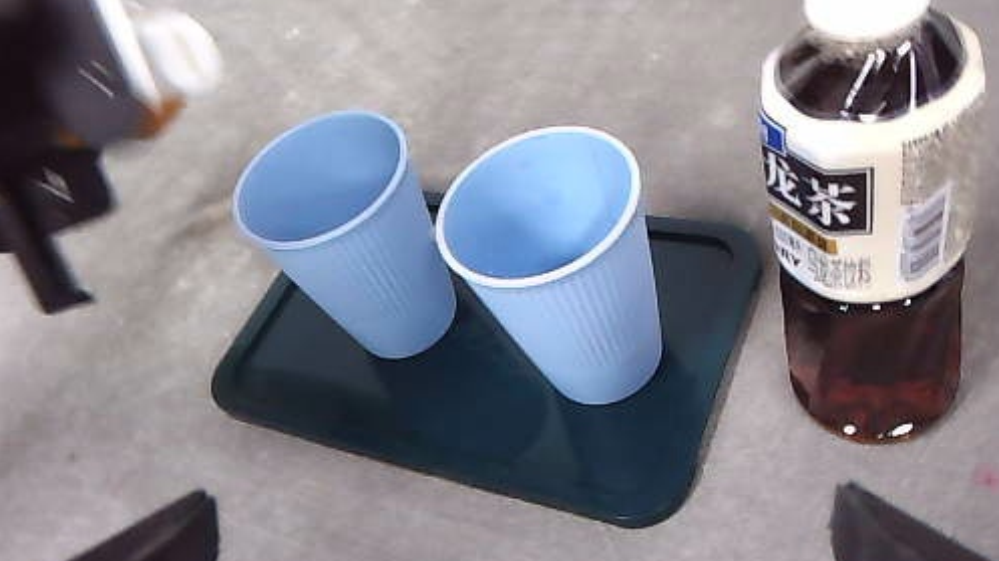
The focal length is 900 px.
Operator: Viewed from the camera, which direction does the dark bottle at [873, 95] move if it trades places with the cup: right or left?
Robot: left
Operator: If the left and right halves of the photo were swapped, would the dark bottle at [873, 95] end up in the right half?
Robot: no
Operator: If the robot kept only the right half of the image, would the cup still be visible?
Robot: no
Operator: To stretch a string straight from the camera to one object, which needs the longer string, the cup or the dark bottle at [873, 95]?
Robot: the cup
